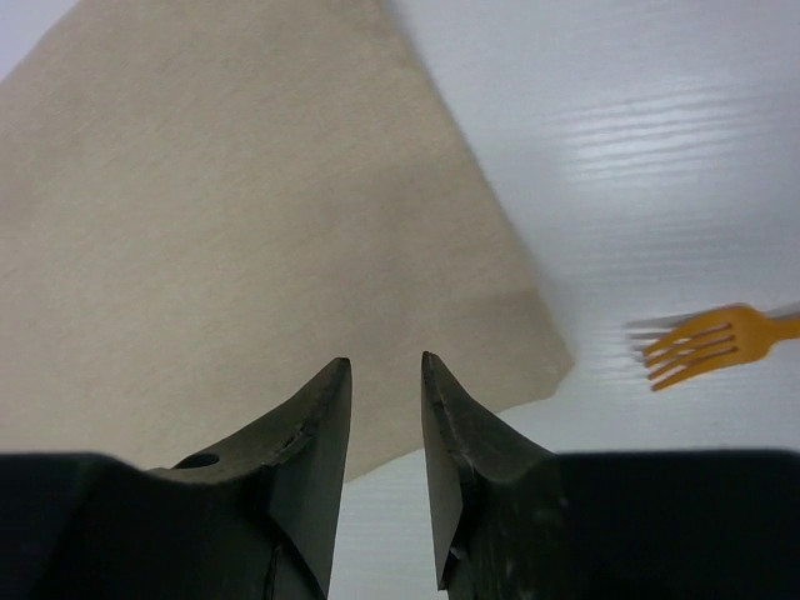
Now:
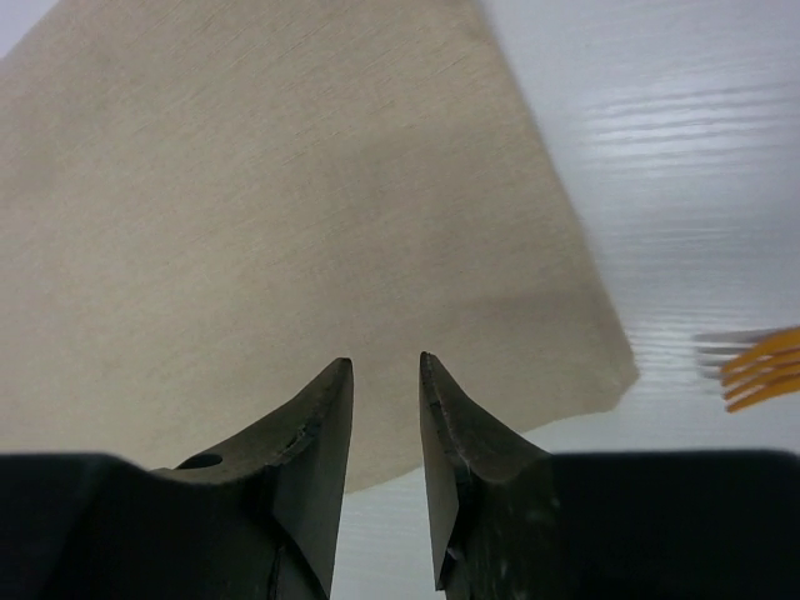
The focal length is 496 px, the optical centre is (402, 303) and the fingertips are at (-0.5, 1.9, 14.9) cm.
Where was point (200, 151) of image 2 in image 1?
[166, 178]
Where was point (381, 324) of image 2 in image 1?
[339, 329]
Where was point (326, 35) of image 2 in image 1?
[273, 68]
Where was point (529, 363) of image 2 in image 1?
[474, 357]
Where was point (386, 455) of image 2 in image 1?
[352, 454]
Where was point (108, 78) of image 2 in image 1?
[79, 115]
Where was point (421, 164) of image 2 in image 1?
[365, 180]
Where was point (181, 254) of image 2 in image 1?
[154, 274]
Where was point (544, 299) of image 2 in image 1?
[483, 297]
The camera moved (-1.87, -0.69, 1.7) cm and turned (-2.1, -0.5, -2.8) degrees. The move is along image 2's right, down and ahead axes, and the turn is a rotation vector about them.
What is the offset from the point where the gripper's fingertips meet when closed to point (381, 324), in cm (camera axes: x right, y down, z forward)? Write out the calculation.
In image 1: (339, 329)
Lens distortion: small
Corrected for the turn = (339, 329) rotated by (2.1, 0.5, 2.8) degrees = (343, 308)
Parallax in x = 343 - 381 = -38 px
Pixels from centre = 343 - 402 = -59 px
Depth = (focal length × move right - pixels from centre × move ahead) / parallax = (496 × (-1.87) - (-59) × 1.7) / (-38) = (-927.52 - (-100.3)) / (-38) = -827.22 / (-38) = 21.8 cm
Right of the camera = (x - centre x) × depth / focal length = (381 - 402) × 21.8 / 496 = -0.9 cm
Down from the camera = (y - centre y) × depth / focal length = (324 - 303) × 21.8 / 496 = 0.9 cm
Offset = (right, down, depth) - fingertips = (-0.9, 0.9, 21.8) - (-0.5, 1.9, 14.9) = (-0.4, -1.0, 6.9) cm
Between the fingers? no
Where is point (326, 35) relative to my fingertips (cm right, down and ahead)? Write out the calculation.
In image 1: (273, 68)
Lens distortion: small
Corrected for the turn = (273, 68) rotated by (2.1, 0.5, 2.8) degrees = (288, 40)
Parallax in x = 288 - 326 = -38 px
Pixels from centre = 288 - 402 = -114 px
Depth = (focal length × move right - pixels from centre × move ahead) / parallax = (496 × (-1.87) - (-114) × 1.7) / (-38) = (-927.52 - (-193.8)) / (-38) = -733.72 / (-38) = 19.3 cm
Right of the camera = (x - centre x) × depth / focal length = (326 - 402) × 19.3 / 496 = -3.0 cm
Down from the camera = (y - centre y) × depth / focal length = (35 - 303) × 19.3 / 496 = -10.4 cm
Offset = (right, down, depth) - fingertips = (-3.0, -10.4, 19.3) - (-0.5, 1.9, 14.9) = (-2.5, -12.3, 4.4) cm
Between the fingers? no
